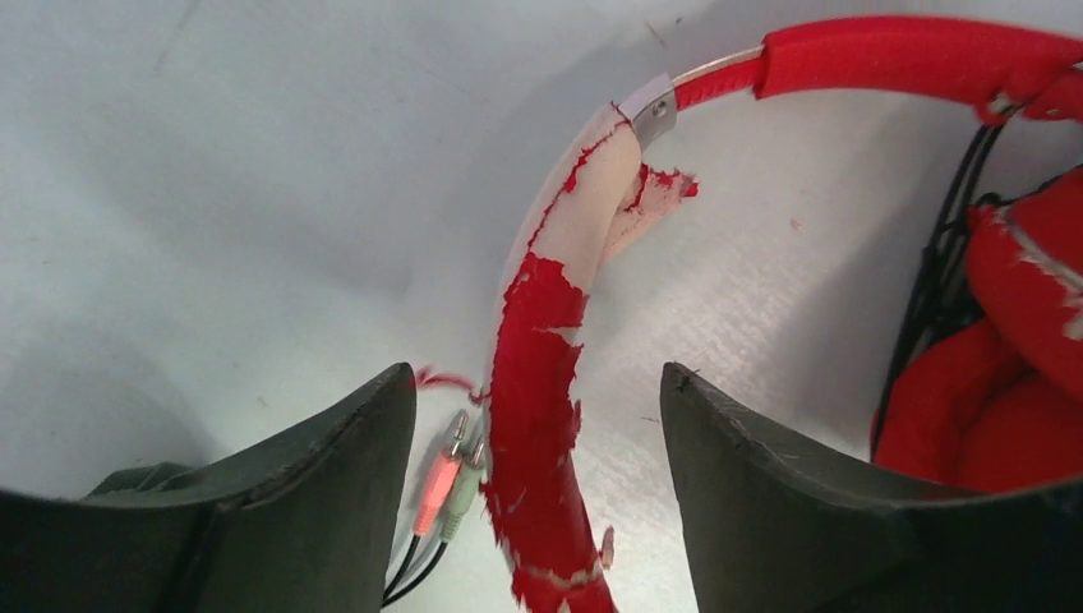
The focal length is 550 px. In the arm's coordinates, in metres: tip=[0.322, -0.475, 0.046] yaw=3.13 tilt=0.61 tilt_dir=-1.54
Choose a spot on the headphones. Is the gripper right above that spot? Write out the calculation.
Headphones: pixel (994, 67)
Going straight down, the gripper lands at: (538, 373)
Offset right in the image: about 0.102 m
Offset up in the image: about 0.076 m
Image right, in the arm's axes = (cos(yaw), sin(yaw)) = (cos(3.13), sin(3.13)) = (-1.000, 0.012)
Image up, in the arm's axes = (-sin(yaw), cos(yaw)) = (-0.012, -1.000)
Move = offset right * image right + offset up * image up = 0.102 * (-1.000, 0.012) + 0.076 * (-0.012, -1.000) = (-0.103, -0.075) m
Target = tip + move = (0.322, -0.475) + (-0.103, -0.075) = (0.219, -0.550) m
Distance to move = sqrt((-0.103)^2 + (-0.075)^2) = 0.127 m
Lined up (within 0.02 m)? 0.127 >= 0.02, so no
